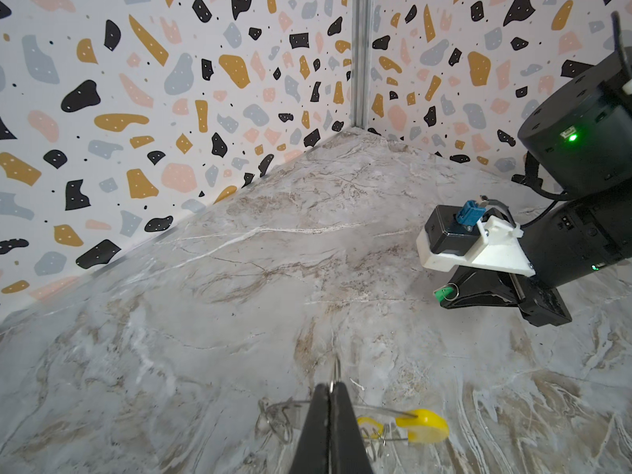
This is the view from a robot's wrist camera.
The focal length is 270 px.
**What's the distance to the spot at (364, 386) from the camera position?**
28.3cm

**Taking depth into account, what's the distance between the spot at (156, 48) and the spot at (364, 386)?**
51.5cm

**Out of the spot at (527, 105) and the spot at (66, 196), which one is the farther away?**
the spot at (527, 105)

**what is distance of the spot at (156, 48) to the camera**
40.8cm

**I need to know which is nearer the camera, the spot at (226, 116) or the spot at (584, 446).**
the spot at (584, 446)

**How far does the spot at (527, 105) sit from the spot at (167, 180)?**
68.3cm

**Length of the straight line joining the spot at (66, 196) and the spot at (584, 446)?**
67.9cm

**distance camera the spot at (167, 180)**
49.1cm

